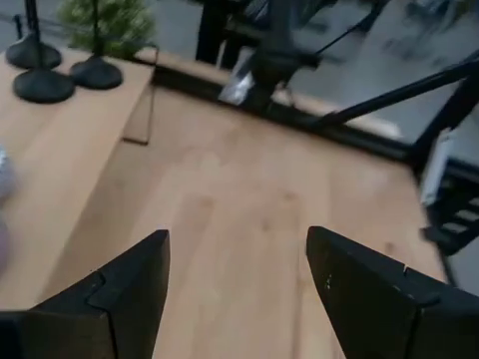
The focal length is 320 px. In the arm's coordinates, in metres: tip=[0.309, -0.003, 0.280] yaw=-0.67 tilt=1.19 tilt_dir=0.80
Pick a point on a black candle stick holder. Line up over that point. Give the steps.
Black candle stick holder: pixel (96, 75)
Going straight down, the gripper lands: below the image
Gap right in the image ~ -0.125 m
Gap up in the image ~ 0.324 m
Image right, in the arm's axes = (cos(yaw), sin(yaw)) = (cos(-0.67), sin(-0.67)) = (0.784, -0.621)
Image up, in the arm's axes = (-sin(yaw), cos(yaw)) = (0.621, 0.784)
Move = gap right * image right + gap up * image up = -0.125 * (0.784, -0.621) + 0.324 * (0.621, 0.784) = (0.103, 0.332) m
New position = tip + move = (0.309, -0.003) + (0.103, 0.332) = (0.412, 0.329) m
Distance to move = sqrt(0.103**2 + 0.332**2) = 0.348 m
Already lined up (within 0.02 m)? 0.348 >= 0.02, so no
